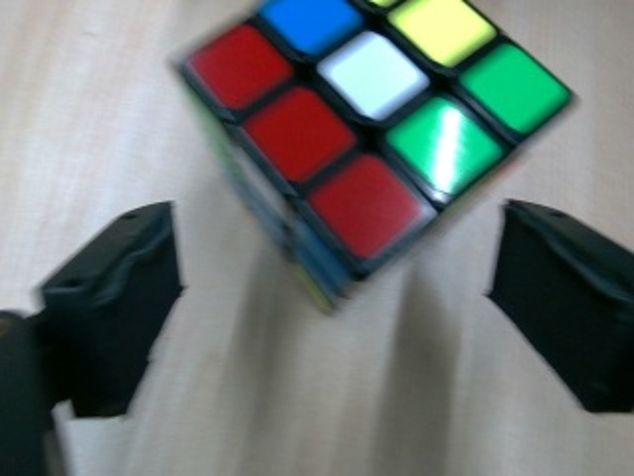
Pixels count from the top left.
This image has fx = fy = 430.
I want to know how far the point at <359, 350> is from the camera. Report lengths in millimetres. -> 123
What's the z-distance of the point at <526, 268> from the camera? Report lengths in millimetres. -> 78
I'm trying to tell which is farther from the camera, the point at <409, 96> or the point at <399, 379>. -> point at <399, 379>
